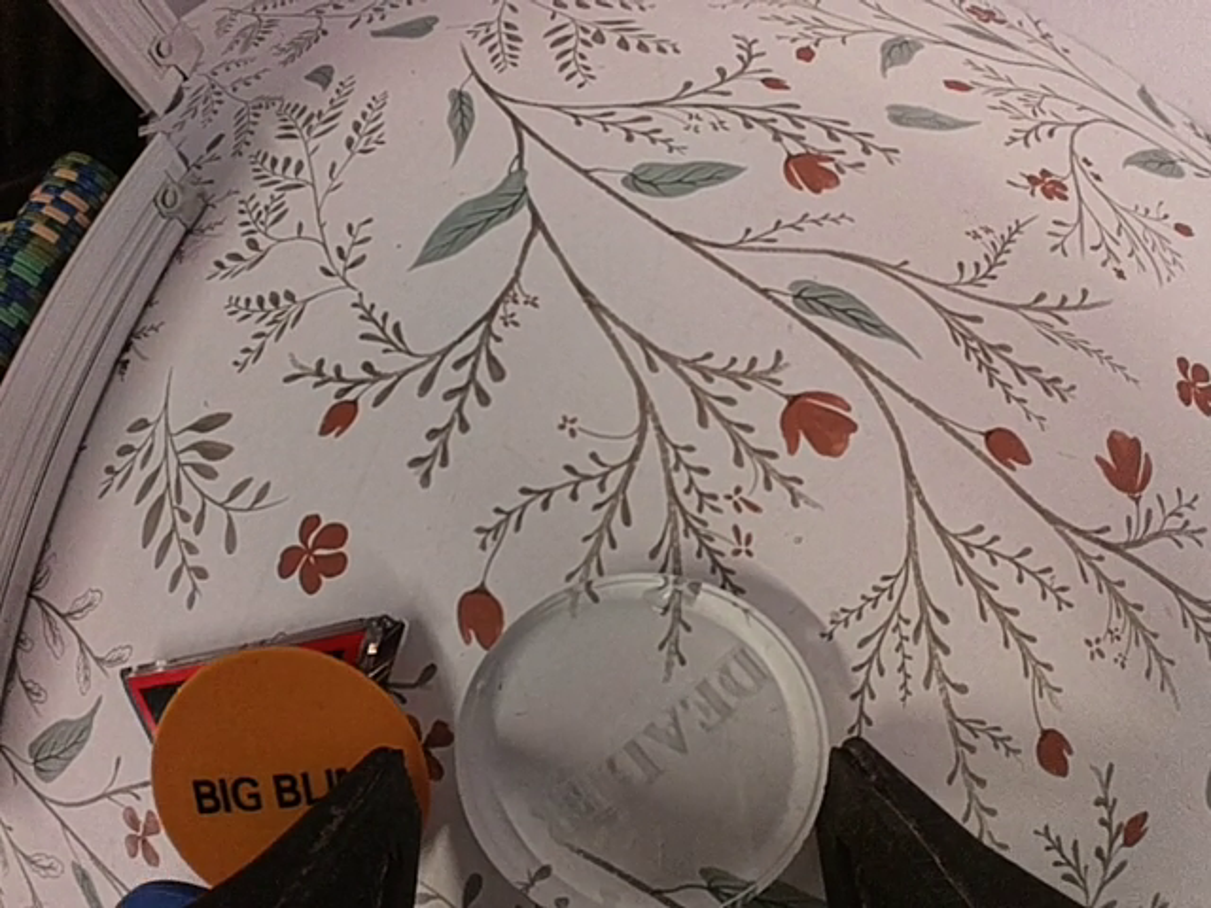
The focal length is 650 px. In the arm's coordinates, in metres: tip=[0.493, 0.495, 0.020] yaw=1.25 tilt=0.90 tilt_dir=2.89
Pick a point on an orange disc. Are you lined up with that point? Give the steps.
Orange disc: pixel (267, 727)
Where the gripper would land, going straight down: (620, 778)
Gap right in the picture ≈ -0.058 m
Gap up in the picture ≈ 0.005 m
Picture right, in the arm's axes = (cos(yaw), sin(yaw)) = (cos(1.25), sin(1.25)) = (0.315, 0.949)
Picture up, in the arm's axes = (-sin(yaw), cos(yaw)) = (-0.949, 0.315)
Move = gap right × picture right + gap up × picture up = -0.058 × (0.315, 0.949) + 0.005 × (-0.949, 0.315) = (-0.023, -0.053) m
Goal = tip + move = (0.493, 0.495) + (-0.023, -0.053) = (0.470, 0.442) m
Distance to move = √((-0.023)² + (-0.053)²) = 0.058 m
Lined up (within 0.02 m)? 0.058 ≥ 0.02, so no
